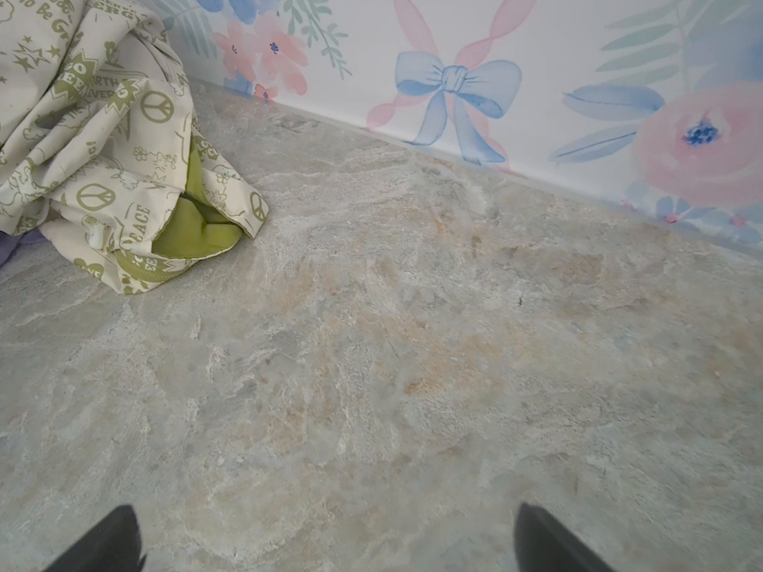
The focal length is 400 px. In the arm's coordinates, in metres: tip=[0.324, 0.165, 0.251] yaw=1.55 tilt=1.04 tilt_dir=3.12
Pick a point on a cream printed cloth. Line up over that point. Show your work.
Cream printed cloth: at (23, 106)
Going straight down, the gripper lands at: (325, 559)
Gap right in the image ~ -0.255 m
Gap up in the image ~ 0.309 m
Image right, in the arm's axes = (cos(yaw), sin(yaw)) = (cos(1.55), sin(1.55)) = (0.021, 1.000)
Image up, in the arm's axes = (-sin(yaw), cos(yaw)) = (-1.000, 0.021)
Move = gap right * image right + gap up * image up = -0.255 * (0.021, 1.000) + 0.309 * (-1.000, 0.021) = (-0.314, -0.249) m
New position = tip + move = (0.324, 0.165) + (-0.314, -0.249) = (0.010, -0.084) m
Distance to move = sqrt((-0.314)**2 + (-0.249)**2) = 0.401 m
Lined up before moving (within 0.02 m)? 0.401 >= 0.02, so no
